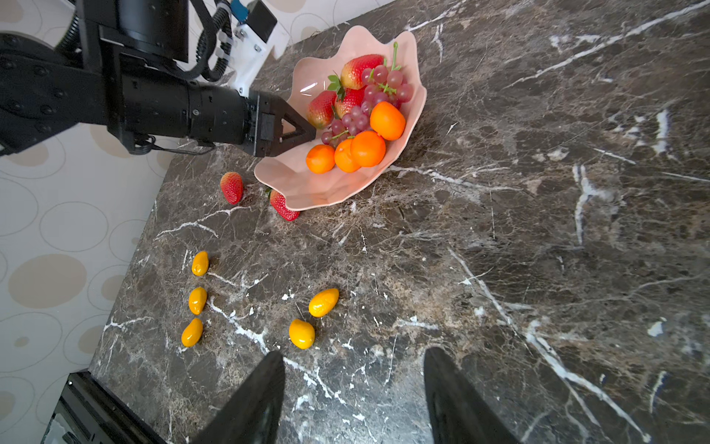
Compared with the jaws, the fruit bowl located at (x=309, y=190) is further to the left in the image.
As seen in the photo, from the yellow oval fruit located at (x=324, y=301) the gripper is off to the right.
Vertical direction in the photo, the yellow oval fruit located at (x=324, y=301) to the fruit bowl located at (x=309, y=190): up.
